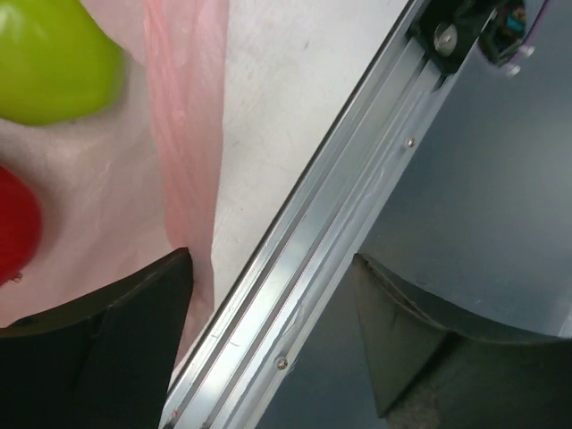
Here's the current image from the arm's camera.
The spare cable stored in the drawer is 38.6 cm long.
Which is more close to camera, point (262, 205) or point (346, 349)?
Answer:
point (262, 205)
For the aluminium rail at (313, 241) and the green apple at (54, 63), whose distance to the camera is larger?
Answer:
aluminium rail
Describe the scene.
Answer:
A silvery metal rail runs diagonally across the view, with a white surface on its left and a plain grey area on its right. A smooth yellow-green object and a rounded red object sit at the left edge on thin pink material. Two dark gripper fingers reach in from the bottom, and a black bracket is at the top right.
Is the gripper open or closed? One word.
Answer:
Open
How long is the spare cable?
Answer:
38.6 cm
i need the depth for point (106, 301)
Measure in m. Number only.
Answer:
0.088
